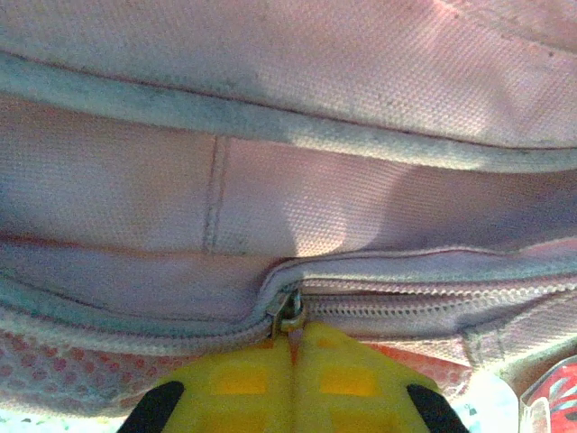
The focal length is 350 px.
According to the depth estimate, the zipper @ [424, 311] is 0.095 m from the camera.
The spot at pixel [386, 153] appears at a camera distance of 0.080 m.
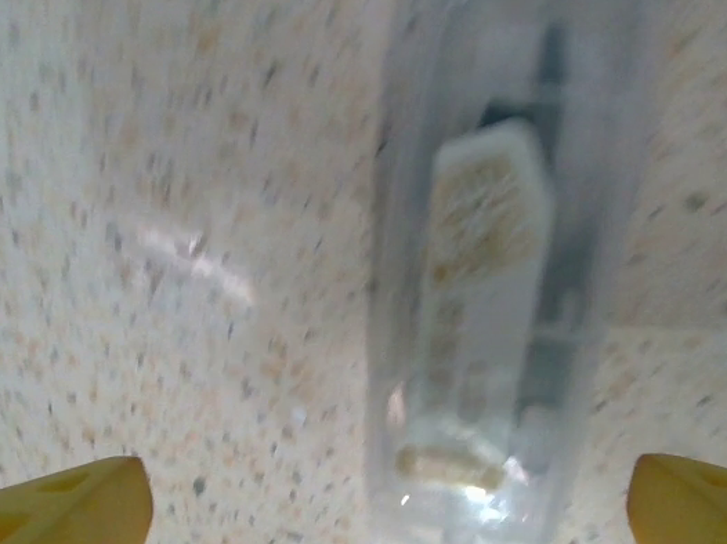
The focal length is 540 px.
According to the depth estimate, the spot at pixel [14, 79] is 0.128 m from the camera.
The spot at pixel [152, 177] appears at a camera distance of 0.127 m.
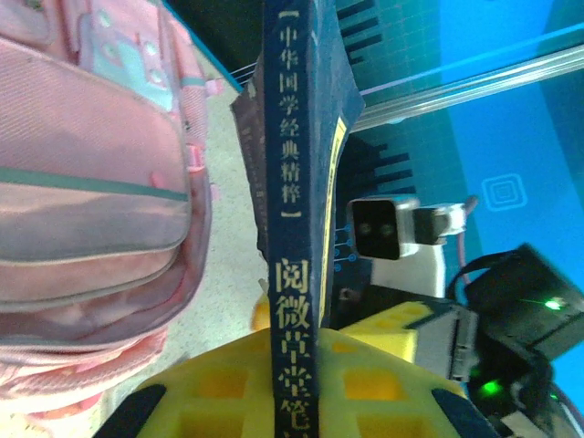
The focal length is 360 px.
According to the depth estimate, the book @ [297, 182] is 0.059 m from the camera.
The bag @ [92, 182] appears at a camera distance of 0.267 m.
